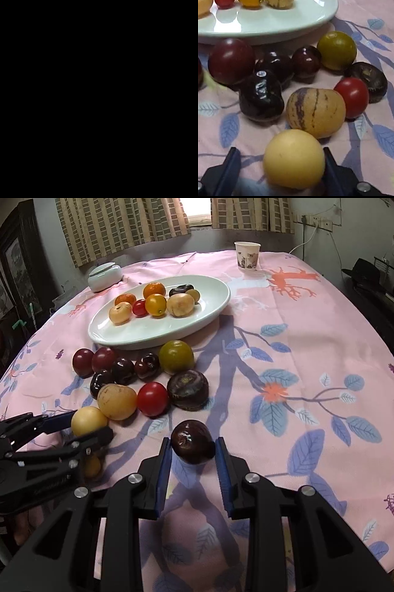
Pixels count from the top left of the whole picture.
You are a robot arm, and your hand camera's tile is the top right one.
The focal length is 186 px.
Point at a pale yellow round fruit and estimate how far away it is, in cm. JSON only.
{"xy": [294, 159], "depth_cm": 9.5}
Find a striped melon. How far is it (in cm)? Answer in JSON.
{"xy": [315, 107], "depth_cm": 11.2}
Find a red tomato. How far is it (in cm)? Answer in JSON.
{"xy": [351, 96], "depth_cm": 13.4}
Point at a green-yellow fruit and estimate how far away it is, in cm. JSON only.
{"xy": [337, 50], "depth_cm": 16.0}
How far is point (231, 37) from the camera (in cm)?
15.2
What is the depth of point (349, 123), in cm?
14.9
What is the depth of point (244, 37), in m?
0.15
